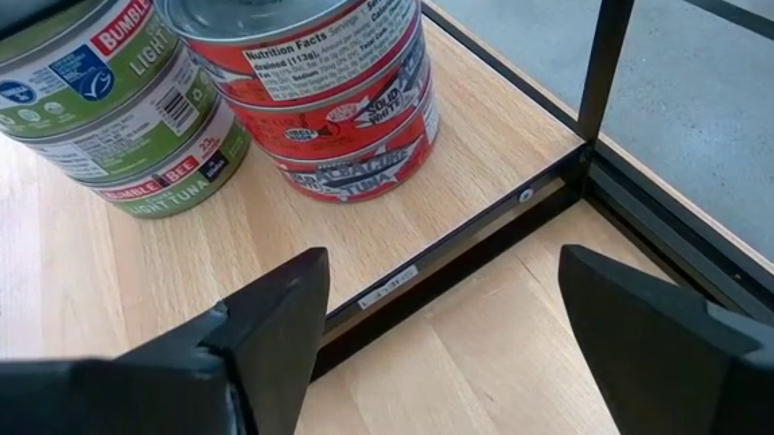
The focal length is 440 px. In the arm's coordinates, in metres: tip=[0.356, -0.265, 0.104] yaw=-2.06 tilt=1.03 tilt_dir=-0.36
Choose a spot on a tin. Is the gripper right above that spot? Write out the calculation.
Tin: pixel (296, 26)
Spot straight below the gripper: (471, 378)
Gap right in the image ≈ -0.035 m
Gap up in the image ≈ 0.068 m
Image right, in the arm's axes = (cos(yaw), sin(yaw)) = (cos(-2.06), sin(-2.06)) = (-0.470, -0.883)
Image up, in the arm's axes = (-sin(yaw), cos(yaw)) = (0.883, -0.470)
Move = gap right * image right + gap up * image up = -0.035 * (-0.470, -0.883) + 0.068 * (0.883, -0.470) = (0.076, -0.001) m
New position = tip + move = (0.356, -0.265) + (0.076, -0.001) = (0.432, -0.266) m
Length of the move = sqrt(0.076^2 + (-0.001)^2) = 0.076 m
Lined up (within 0.02 m)? 0.076 >= 0.02, so no
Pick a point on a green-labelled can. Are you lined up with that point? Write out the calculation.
Green-labelled can: pixel (170, 187)
Spot straight below the gripper: (471, 378)
Gap right in the image ≈ -0.135 m
Gap up in the image ≈ 0.081 m
Image right, in the arm's axes = (cos(yaw), sin(yaw)) = (cos(-2.06), sin(-2.06)) = (-0.470, -0.883)
Image up, in the arm's axes = (-sin(yaw), cos(yaw)) = (0.883, -0.470)
Move = gap right * image right + gap up * image up = -0.135 * (-0.470, -0.883) + 0.081 * (0.883, -0.470) = (0.135, 0.081) m
New position = tip + move = (0.356, -0.265) + (0.135, 0.081) = (0.491, -0.184) m
Length of the move = sqrt(0.135^2 + 0.081^2) = 0.157 m
Lined up (within 0.02 m)? 0.157 >= 0.02, so no
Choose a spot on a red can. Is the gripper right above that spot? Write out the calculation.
Red can: pixel (323, 131)
Spot straight below the gripper: (471, 378)
Gap right in the image ≈ -0.041 m
Gap up in the image ≈ 0.067 m
Image right, in the arm's axes = (cos(yaw), sin(yaw)) = (cos(-2.06), sin(-2.06)) = (-0.470, -0.883)
Image up, in the arm's axes = (-sin(yaw), cos(yaw)) = (0.883, -0.470)
Move = gap right * image right + gap up * image up = -0.041 * (-0.470, -0.883) + 0.067 * (0.883, -0.470) = (0.078, 0.005) m
New position = tip + move = (0.356, -0.265) + (0.078, 0.005) = (0.434, -0.260) m
Length of the move = sqrt(0.078^2 + 0.005^2) = 0.078 m
Lined up (within 0.02 m)? 0.078 >= 0.02, so no
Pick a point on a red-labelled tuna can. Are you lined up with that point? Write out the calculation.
Red-labelled tuna can: pixel (353, 178)
Spot straight below the gripper: (471, 378)
Gap right in the image ≈ -0.039 m
Gap up in the image ≈ 0.067 m
Image right, in the arm's axes = (cos(yaw), sin(yaw)) = (cos(-2.06), sin(-2.06)) = (-0.470, -0.883)
Image up, in the arm's axes = (-sin(yaw), cos(yaw)) = (0.883, -0.470)
Move = gap right * image right + gap up * image up = -0.039 * (-0.470, -0.883) + 0.067 * (0.883, -0.470) = (0.077, 0.003) m
New position = tip + move = (0.356, -0.265) + (0.077, 0.003) = (0.433, -0.262) m
Length of the move = sqrt(0.077^2 + 0.003^2) = 0.077 m
Lined up (within 0.02 m)? 0.077 >= 0.02, so no
